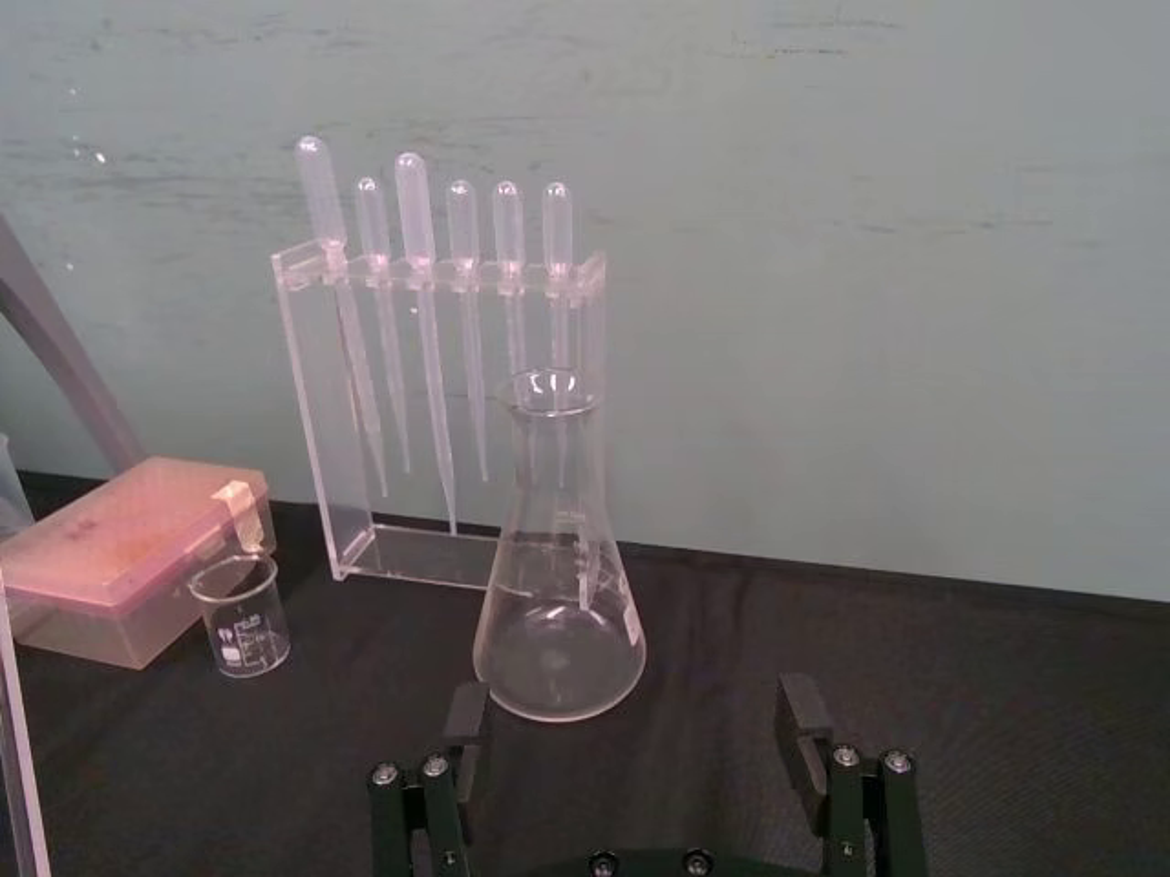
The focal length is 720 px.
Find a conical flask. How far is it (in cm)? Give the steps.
Pixel: (558, 638)
Edge pixels: (559, 369), (559, 720)
Apparent size = 720 - 369 = 351 px
True size ≈ 16.1 cm
Distance = focal length · true size / apparent size = 720 · 16.1 / 351 = 33.0 cm
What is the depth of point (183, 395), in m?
0.815
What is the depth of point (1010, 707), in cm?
33.8
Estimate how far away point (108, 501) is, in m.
0.400
